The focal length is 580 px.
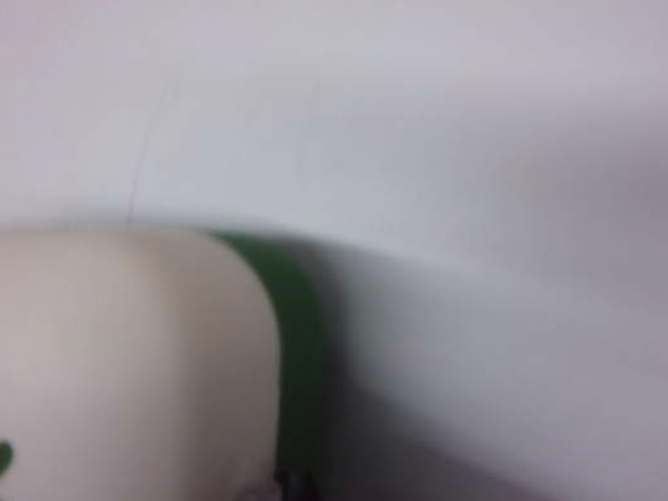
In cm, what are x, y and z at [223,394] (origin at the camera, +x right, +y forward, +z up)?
(-1.7, 8.8, -2.2)

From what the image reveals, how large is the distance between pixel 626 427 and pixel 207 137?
116 millimetres

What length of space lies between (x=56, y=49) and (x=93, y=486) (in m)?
0.14

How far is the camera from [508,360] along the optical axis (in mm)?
117

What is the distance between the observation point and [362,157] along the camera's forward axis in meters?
0.13

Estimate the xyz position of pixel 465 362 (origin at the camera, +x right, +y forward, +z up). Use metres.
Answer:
(0.028, 0.120, -0.024)

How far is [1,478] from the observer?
79 millimetres

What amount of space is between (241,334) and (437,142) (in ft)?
0.20

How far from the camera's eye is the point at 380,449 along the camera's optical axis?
0.13 m

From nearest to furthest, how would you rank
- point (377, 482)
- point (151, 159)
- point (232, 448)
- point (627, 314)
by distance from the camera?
point (232, 448) → point (627, 314) → point (377, 482) → point (151, 159)

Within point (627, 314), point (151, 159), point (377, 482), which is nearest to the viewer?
point (627, 314)

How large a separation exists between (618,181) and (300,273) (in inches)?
2.63

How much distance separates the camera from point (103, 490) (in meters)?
0.08

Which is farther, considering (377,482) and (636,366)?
(377,482)

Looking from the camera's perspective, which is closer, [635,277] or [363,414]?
[635,277]

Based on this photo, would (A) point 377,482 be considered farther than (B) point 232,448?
Yes

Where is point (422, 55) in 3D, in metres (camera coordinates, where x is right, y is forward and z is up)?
(0.019, 0.125, 0.042)

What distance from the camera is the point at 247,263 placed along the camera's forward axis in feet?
0.36

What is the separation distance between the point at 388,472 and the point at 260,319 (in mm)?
54

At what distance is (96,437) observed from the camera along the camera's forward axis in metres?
0.08

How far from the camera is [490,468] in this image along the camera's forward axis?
0.12 metres

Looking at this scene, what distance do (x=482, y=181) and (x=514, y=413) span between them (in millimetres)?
48

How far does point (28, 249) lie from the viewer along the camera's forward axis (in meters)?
0.09
